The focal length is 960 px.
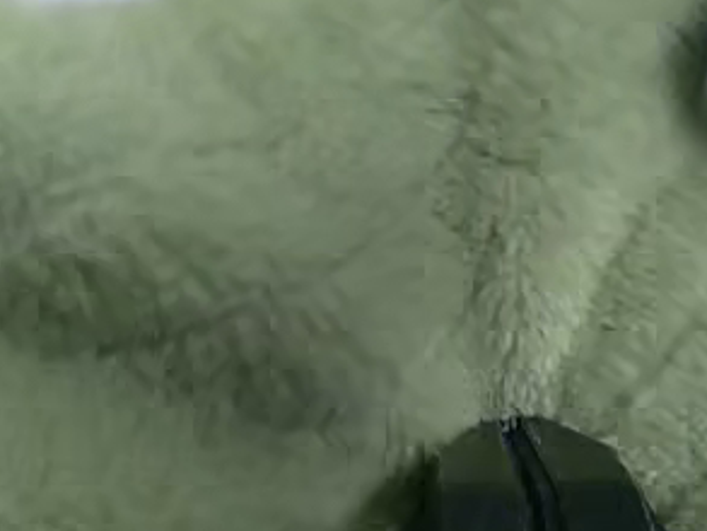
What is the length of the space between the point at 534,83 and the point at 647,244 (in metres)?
0.021

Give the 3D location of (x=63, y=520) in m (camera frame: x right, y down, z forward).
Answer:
(-0.024, 0.021, 0.078)

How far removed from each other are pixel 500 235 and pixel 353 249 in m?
0.016

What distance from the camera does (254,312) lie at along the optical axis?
0.090 meters

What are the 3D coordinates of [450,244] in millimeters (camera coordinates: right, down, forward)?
(10, -2, 98)

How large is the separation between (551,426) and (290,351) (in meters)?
0.026

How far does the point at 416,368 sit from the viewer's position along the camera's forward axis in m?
0.095

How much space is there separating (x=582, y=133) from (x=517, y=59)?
0.034 ft

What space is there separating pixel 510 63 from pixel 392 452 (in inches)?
1.68

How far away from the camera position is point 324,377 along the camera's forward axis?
0.092 metres

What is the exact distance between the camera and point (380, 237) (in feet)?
0.317

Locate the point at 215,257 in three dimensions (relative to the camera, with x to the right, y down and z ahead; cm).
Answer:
(-1.2, -0.1, 8.9)

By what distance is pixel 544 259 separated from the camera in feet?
0.327

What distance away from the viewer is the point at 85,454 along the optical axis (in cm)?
8.1

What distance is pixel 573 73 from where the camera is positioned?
10.3cm

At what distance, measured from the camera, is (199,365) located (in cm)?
8.8

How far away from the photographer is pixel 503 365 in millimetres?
96

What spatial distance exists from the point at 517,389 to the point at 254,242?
3.0cm
